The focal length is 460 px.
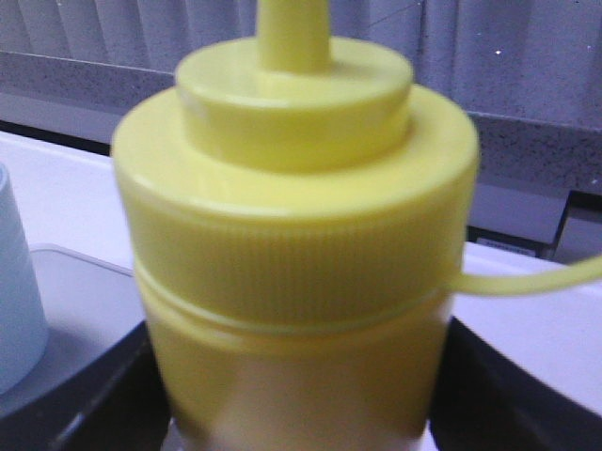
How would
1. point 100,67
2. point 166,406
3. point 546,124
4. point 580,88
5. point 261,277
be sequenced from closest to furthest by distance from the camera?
point 261,277, point 166,406, point 546,124, point 580,88, point 100,67

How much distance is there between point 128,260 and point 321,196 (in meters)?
0.303

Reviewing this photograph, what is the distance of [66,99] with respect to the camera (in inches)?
18.54

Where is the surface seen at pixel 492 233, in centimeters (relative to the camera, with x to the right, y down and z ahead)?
(14.2, 1.4, 34.1)

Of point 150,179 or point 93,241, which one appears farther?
point 93,241

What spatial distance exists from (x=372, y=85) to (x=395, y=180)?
0.015 metres

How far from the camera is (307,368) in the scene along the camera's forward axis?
70mm

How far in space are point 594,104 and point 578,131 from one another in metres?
0.047

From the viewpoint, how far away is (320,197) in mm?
61

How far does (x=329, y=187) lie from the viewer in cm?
6.2

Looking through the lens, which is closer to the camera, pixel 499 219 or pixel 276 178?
pixel 276 178

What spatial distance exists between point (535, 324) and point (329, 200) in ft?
0.838

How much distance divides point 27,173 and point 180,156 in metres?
0.460

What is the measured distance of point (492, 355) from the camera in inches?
3.60

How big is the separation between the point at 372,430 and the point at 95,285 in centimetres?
20.8

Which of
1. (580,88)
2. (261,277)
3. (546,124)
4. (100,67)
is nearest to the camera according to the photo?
(261,277)

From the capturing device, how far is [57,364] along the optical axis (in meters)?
0.206

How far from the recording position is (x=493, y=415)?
3.20 inches

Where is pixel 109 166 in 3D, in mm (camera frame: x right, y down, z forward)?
(-187, -48, 462)

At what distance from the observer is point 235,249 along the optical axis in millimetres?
60

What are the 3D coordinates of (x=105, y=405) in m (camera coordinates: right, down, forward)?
(-0.032, 0.032, 0.078)

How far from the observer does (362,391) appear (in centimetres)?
7.6

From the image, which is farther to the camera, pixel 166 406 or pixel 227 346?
pixel 166 406
